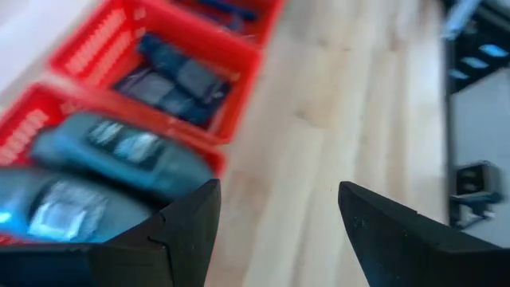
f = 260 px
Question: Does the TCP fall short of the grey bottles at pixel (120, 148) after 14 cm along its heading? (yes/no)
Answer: no

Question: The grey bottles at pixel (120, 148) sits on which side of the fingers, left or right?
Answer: left

